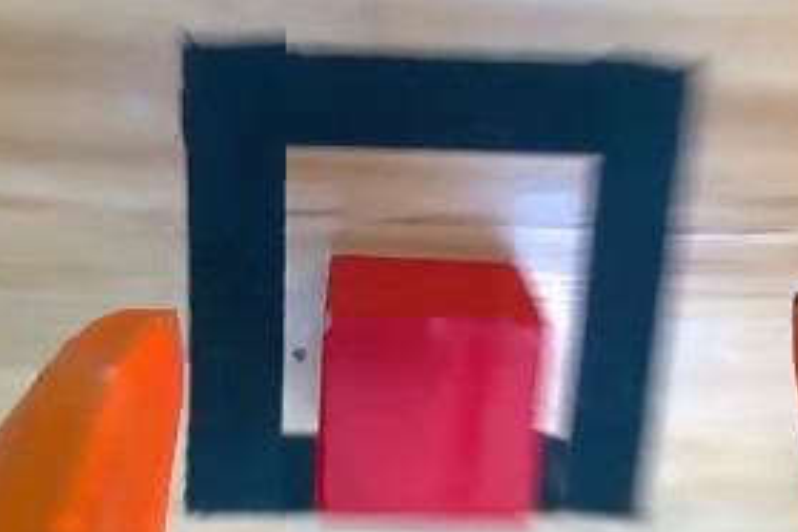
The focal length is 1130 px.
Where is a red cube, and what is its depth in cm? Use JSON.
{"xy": [433, 341], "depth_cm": 20.1}
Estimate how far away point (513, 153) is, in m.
0.229
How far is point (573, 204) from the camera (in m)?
0.233
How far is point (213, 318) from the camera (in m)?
0.236
